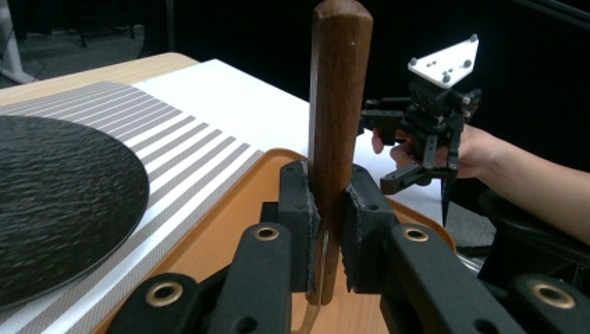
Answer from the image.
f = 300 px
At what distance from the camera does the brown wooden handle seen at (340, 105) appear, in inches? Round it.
Approx. 3 inches.
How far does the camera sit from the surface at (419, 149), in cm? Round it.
Approx. 32 centimeters.
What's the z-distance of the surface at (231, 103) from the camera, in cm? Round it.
Approx. 51 centimeters.
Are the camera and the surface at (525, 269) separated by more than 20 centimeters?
Yes.
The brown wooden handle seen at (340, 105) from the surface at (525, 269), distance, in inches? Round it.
Approx. 20 inches.
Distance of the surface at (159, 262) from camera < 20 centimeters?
No.
